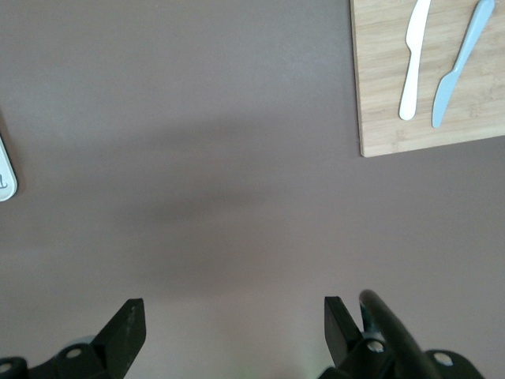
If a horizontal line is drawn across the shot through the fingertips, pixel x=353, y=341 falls below it.
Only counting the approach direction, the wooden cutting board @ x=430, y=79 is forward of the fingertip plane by 296 mm.
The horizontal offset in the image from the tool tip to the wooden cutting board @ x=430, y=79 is 269 mm to the right.
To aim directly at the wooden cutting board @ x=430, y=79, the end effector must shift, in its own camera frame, up.
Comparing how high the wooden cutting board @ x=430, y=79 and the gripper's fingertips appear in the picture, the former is higher.
